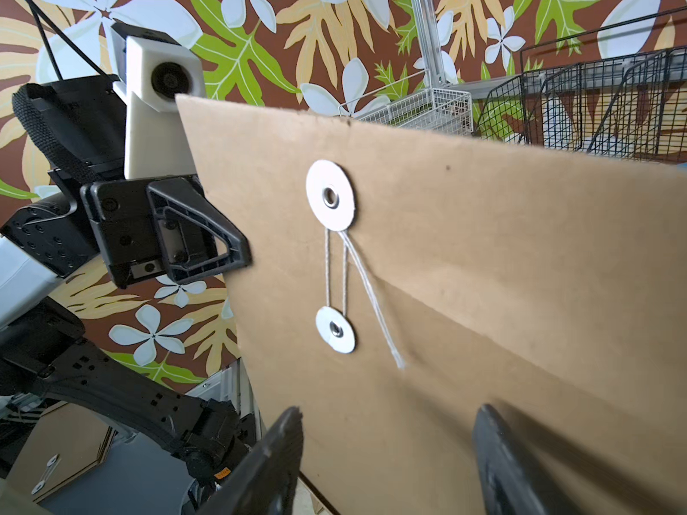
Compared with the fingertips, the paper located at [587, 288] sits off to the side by 4 centimetres to the right.
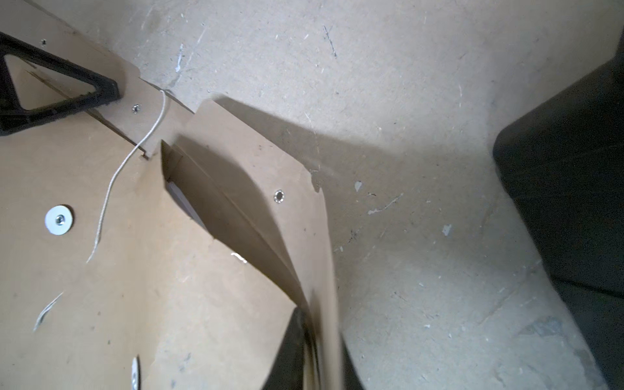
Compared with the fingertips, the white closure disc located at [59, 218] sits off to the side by 22 centimetres to the left.
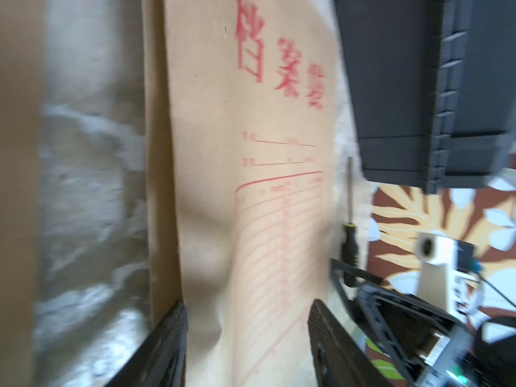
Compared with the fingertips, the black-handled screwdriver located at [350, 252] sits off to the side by 15 centimetres to the right.
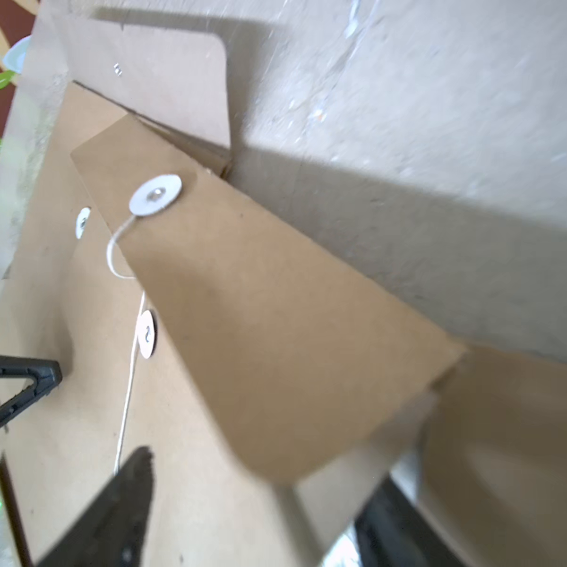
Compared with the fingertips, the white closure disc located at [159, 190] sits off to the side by 4 centimetres to the left.
